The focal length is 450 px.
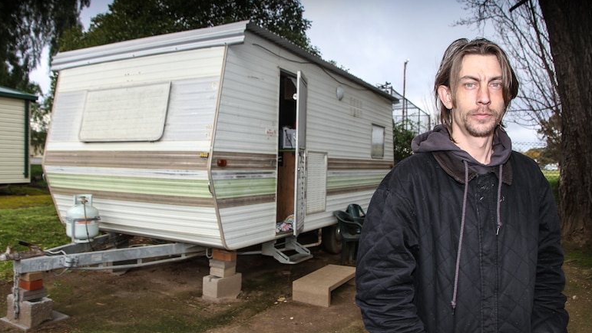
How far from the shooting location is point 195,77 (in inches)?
193

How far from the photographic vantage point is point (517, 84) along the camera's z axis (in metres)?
1.83

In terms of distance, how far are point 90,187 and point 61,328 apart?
187 centimetres

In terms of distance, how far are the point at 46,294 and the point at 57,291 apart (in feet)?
3.39

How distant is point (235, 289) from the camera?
17.9 feet

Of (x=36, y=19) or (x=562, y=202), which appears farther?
(x=36, y=19)

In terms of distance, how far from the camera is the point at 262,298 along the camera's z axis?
549cm

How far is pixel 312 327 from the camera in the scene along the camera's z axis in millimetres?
4598

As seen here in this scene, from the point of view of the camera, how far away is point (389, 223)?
1.51 m

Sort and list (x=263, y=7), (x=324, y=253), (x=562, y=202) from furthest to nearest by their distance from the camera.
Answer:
(x=263, y=7) > (x=324, y=253) > (x=562, y=202)

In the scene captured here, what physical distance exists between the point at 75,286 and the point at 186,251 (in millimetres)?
1605

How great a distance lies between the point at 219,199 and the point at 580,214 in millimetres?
5105

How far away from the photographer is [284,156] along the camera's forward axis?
6.71 metres

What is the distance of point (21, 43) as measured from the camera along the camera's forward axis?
73.8 ft

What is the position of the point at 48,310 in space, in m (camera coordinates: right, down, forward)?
(-2.43, 1.42, 4.40)

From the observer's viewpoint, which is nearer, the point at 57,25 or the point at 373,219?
the point at 373,219

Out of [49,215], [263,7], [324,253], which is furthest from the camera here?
[263,7]

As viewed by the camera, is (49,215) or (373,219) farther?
(49,215)

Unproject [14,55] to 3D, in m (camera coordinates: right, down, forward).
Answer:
(-13.94, -5.50, 22.28)

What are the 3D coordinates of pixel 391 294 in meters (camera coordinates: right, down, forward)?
(0.32, 0.43, 1.50)

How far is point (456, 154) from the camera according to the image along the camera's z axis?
5.36 ft

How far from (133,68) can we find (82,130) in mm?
1054

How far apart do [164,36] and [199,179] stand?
1.72 meters
